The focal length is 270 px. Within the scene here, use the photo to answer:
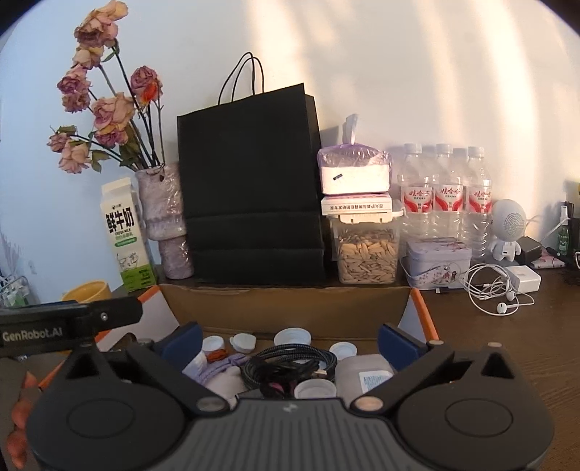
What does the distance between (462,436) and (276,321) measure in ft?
0.939

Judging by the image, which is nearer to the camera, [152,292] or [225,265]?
[152,292]

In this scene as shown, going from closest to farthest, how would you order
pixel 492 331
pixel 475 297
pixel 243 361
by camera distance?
pixel 243 361 → pixel 492 331 → pixel 475 297

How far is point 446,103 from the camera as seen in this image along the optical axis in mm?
385

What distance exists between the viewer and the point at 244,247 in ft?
1.547

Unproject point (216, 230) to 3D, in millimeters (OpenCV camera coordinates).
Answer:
(-137, -55, 476)

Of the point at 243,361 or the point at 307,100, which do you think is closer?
the point at 243,361

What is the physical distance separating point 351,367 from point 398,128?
17.35 inches

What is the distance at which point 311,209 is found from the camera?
0.409m

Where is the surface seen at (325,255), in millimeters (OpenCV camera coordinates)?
(56, -10, 443)

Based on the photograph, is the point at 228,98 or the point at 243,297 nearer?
the point at 243,297

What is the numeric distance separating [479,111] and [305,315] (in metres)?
0.504

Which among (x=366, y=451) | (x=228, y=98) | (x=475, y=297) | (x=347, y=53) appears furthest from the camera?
(x=228, y=98)

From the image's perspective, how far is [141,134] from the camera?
464 millimetres

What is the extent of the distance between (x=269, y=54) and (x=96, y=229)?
739mm

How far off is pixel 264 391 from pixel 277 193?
0.314 meters

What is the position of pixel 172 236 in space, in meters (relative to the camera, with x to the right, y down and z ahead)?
(-0.236, -0.050, 0.499)

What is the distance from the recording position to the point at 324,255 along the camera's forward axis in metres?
0.443

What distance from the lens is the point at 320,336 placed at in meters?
0.313

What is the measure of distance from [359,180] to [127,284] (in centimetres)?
49.4

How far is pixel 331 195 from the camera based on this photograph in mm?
383

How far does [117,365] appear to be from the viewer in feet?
0.232

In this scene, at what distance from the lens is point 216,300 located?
0.327m
